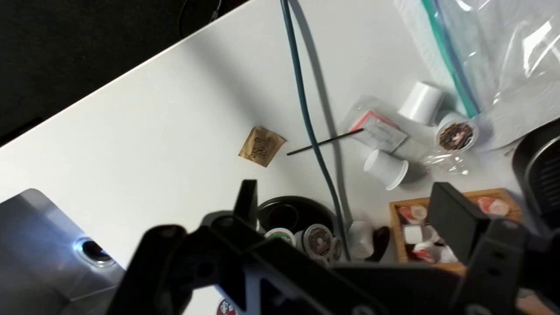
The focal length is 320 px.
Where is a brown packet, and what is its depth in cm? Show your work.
Pixel: (261, 146)
Edge pixels: (246, 138), (275, 154)
Apparent span = sqrt((275 - 246)^2 + (154 - 138)^2) = 33 px
Real span ≈ 4.9 cm
Depth = focal length * real span / apparent span = 320 * 4.9 / 33 = 47.5 cm
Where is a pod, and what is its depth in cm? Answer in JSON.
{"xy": [456, 137], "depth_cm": 40.0}
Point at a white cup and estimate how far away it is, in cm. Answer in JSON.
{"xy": [386, 168], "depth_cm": 43.6}
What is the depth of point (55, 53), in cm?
137.0
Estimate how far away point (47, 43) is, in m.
1.35
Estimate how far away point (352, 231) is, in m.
0.54
